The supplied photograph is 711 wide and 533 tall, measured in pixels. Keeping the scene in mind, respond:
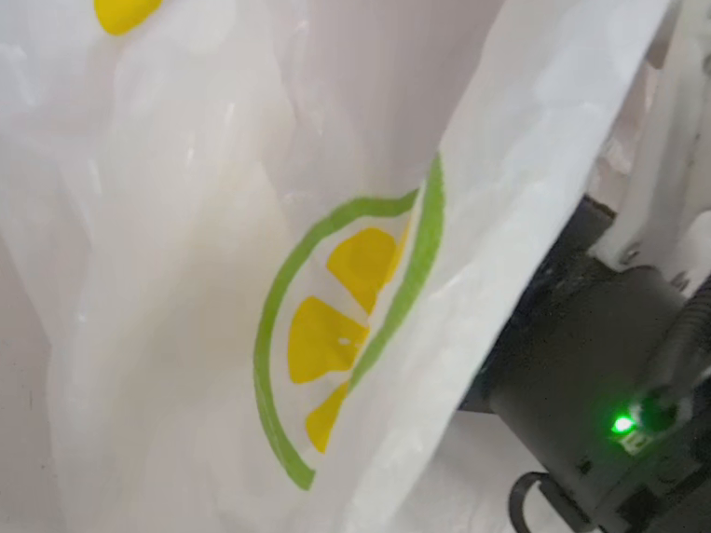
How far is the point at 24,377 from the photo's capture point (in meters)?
0.175

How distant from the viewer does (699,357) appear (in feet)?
0.555

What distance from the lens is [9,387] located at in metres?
0.171

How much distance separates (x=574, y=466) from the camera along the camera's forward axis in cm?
18.3

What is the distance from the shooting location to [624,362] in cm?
18.2
